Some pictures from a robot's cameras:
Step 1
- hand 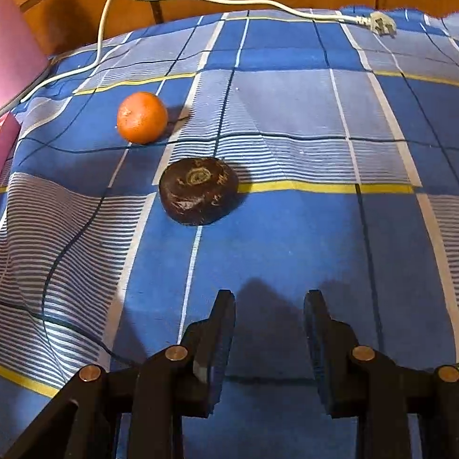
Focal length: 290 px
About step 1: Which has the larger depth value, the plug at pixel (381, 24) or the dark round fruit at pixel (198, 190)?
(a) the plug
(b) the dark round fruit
(a) the plug
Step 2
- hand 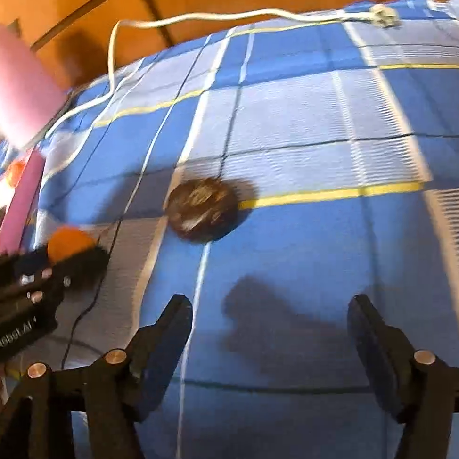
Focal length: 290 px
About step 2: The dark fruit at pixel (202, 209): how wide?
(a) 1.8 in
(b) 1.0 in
(a) 1.8 in
